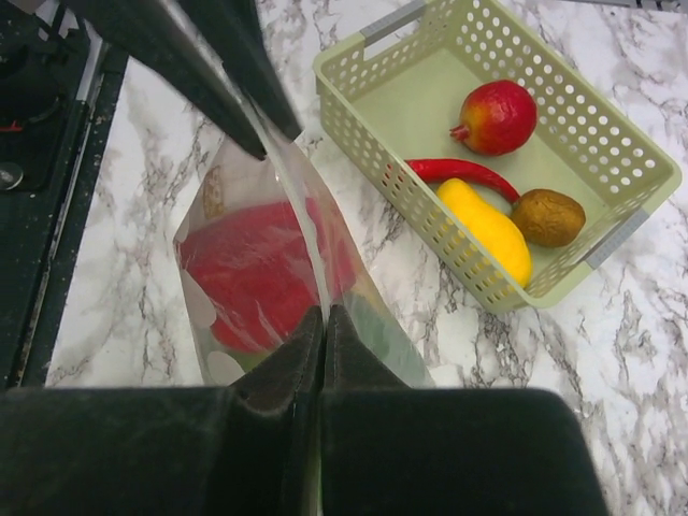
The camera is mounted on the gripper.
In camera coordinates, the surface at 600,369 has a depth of 39 cm.
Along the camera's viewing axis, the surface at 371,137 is 37 cm out.
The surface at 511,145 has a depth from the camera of 42 cm.
